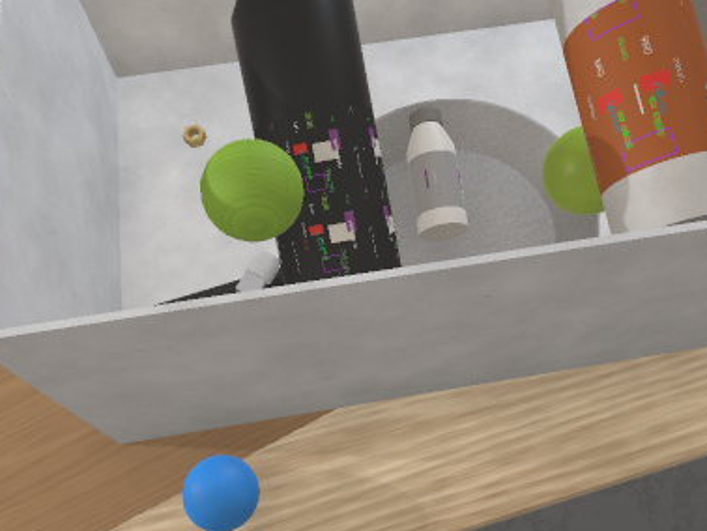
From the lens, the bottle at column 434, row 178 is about 57.1 cm away.
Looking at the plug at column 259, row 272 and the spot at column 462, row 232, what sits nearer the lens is the plug at column 259, row 272.
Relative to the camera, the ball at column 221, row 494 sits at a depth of 44.7 cm.
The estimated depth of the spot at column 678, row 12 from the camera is 43.9 cm.
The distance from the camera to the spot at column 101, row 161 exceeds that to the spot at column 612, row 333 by 12.3 cm.
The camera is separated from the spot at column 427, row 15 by 70.7 cm.
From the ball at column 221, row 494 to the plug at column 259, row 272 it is 16.9 cm.
